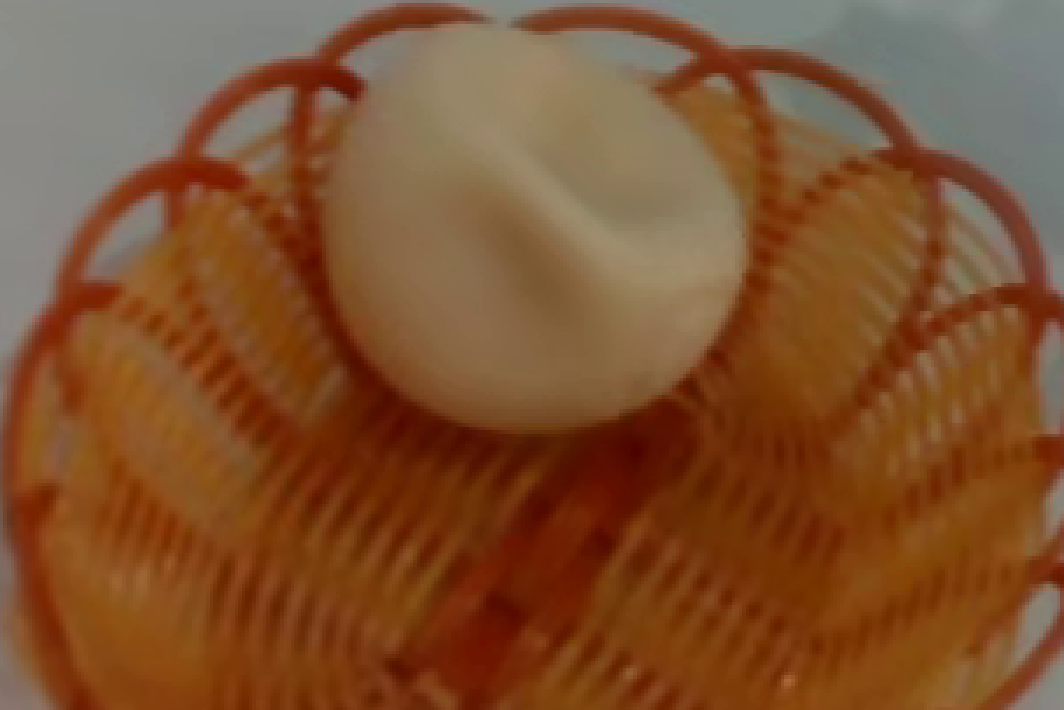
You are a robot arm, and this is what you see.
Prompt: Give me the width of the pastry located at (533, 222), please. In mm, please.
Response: 58 mm

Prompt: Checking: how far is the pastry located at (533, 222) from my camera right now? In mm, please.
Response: 278 mm

